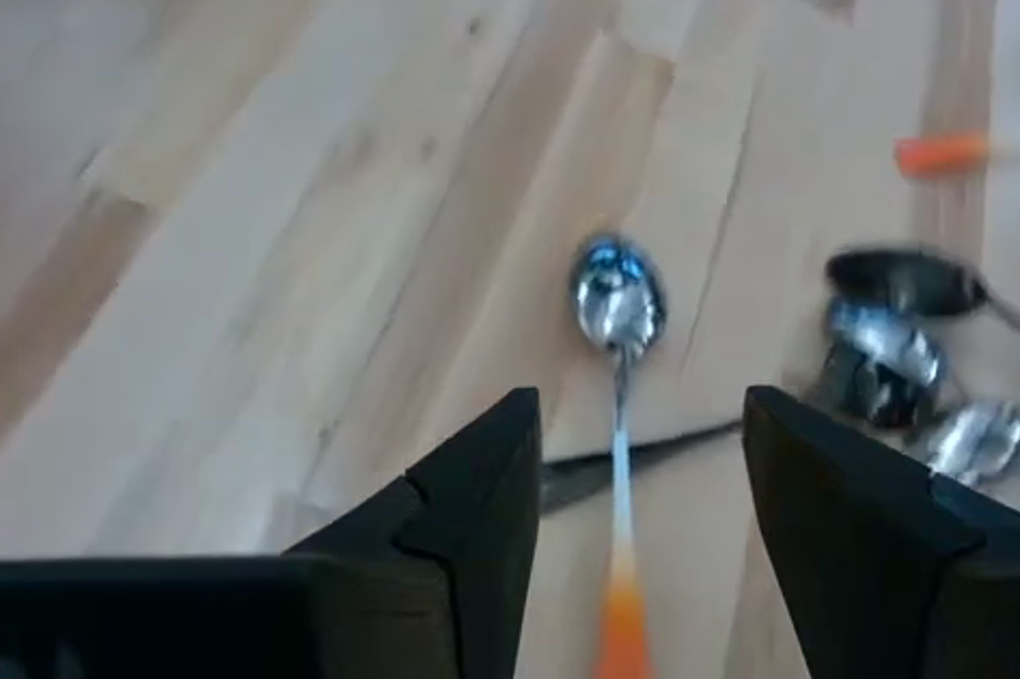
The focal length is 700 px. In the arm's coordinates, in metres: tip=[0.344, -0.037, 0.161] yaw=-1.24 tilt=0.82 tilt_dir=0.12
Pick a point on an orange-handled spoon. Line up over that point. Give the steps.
Orange-handled spoon: at (617, 335)
Spot straight below the gripper: (512, 542)
Offset right in the image ≈ 0.039 m
Offset up in the image ≈ 0.081 m
Image right, in the arm's axes = (cos(yaw), sin(yaw)) = (cos(-1.24), sin(-1.24)) = (0.325, -0.946)
Image up, in the arm's axes = (-sin(yaw), cos(yaw)) = (0.946, 0.325)
Move = offset right × image right + offset up × image up = 0.039 × (0.325, -0.946) + 0.081 × (0.946, 0.325) = (0.089, -0.011) m
Target = tip + move = (0.344, -0.037) + (0.089, -0.011) = (0.433, -0.048) m
Length of the move = √(0.089² + (-0.011)²) = 0.090 m
Lined up before moving (within 0.02 m)? 0.090 ≥ 0.02, so no
